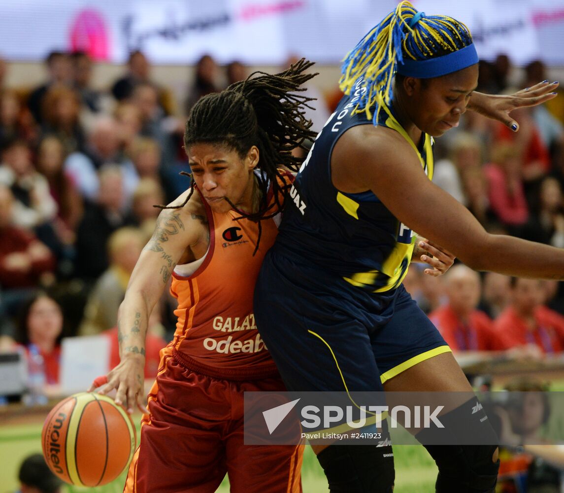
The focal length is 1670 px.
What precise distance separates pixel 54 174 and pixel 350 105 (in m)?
8.60

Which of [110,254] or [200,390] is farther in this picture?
[110,254]

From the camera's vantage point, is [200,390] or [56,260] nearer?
[200,390]

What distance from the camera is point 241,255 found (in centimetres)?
616

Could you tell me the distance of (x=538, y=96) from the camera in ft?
21.3

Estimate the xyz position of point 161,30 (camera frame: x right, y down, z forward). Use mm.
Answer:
(-1294, -2310, 17859)

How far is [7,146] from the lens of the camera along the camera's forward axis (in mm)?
13656

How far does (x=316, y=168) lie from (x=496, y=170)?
41.1 feet

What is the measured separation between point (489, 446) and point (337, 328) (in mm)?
664

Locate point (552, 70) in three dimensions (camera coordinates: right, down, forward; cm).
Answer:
(354, -230, 2183)

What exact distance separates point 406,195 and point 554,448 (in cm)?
455

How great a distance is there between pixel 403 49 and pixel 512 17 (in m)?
16.0

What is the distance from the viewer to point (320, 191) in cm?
566

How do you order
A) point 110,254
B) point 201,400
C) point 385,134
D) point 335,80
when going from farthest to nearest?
point 335,80
point 110,254
point 201,400
point 385,134

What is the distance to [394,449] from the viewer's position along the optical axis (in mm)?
9086

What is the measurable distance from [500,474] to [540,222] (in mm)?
7279

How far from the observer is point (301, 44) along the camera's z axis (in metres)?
19.4

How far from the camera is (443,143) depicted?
18469 mm

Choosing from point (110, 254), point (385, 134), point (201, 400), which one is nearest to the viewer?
point (385, 134)

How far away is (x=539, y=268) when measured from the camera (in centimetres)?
495

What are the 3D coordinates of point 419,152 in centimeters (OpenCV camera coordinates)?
(47, -32, 573)

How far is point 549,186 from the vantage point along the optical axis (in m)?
17.9
